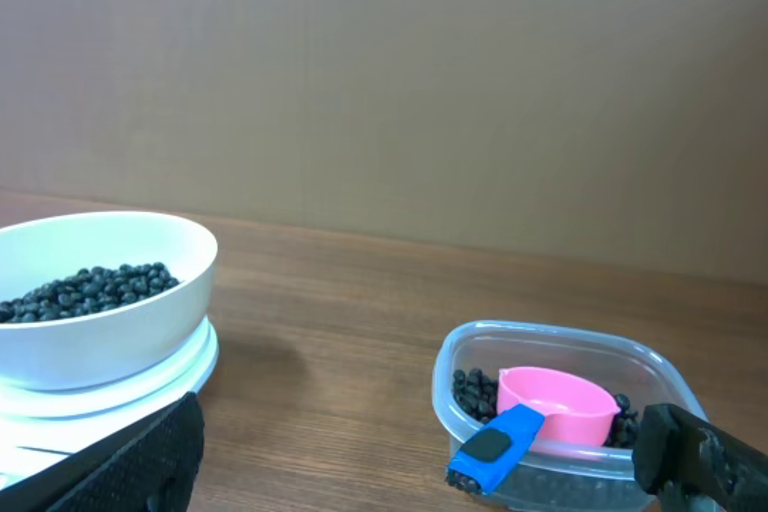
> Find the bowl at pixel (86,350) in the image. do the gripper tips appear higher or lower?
lower
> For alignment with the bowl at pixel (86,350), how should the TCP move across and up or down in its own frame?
left 19.6 centimeters, then down 8.7 centimeters
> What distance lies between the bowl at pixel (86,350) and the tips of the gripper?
25.6 centimeters
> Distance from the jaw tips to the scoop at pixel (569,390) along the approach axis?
17.9 centimeters
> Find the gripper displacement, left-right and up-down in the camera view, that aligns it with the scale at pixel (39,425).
left 23.6 centimeters, then down 13.8 centimeters
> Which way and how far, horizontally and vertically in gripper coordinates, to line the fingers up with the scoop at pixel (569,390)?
right 9.7 centimeters, then down 14.5 centimeters
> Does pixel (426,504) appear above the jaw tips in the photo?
no
